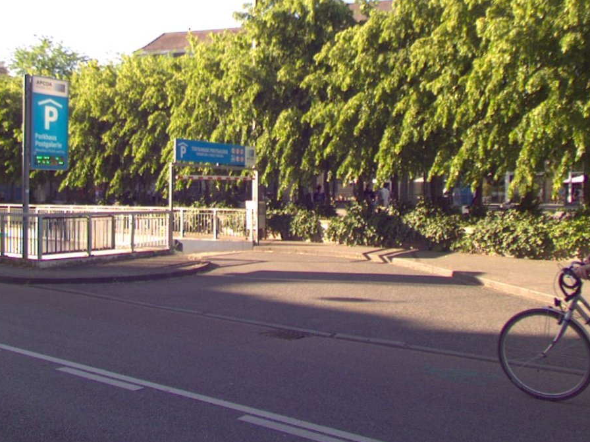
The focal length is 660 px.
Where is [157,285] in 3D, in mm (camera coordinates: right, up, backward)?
(-2466, -1138, -11635)

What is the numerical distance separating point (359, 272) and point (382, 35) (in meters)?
6.34

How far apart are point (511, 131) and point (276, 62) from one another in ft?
27.7

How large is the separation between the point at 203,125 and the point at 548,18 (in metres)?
12.2

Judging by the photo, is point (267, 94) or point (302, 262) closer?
point (302, 262)

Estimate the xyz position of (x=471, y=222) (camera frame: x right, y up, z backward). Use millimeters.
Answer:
(4213, -20, -16854)

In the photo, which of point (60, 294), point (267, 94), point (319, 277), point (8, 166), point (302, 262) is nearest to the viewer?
point (60, 294)

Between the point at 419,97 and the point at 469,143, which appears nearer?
the point at 419,97

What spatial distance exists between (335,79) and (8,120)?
1960cm

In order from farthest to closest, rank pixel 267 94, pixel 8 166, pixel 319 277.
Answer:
pixel 8 166, pixel 267 94, pixel 319 277

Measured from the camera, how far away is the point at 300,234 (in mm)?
20444

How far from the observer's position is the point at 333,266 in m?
14.8

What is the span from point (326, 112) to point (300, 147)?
2.14 metres

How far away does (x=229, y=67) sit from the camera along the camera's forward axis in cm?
2158

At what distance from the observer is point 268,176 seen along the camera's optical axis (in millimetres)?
20869

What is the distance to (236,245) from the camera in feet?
64.9

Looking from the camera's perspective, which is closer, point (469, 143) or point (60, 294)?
point (60, 294)

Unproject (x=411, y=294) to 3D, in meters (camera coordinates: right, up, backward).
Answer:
(1.81, -1.12, -10.96)

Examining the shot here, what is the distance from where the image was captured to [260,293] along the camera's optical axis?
35.9 feet

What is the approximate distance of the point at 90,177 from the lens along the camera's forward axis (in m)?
28.7

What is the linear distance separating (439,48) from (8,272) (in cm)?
1072

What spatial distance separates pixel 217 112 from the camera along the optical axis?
2180cm

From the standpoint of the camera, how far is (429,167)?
55.2 feet
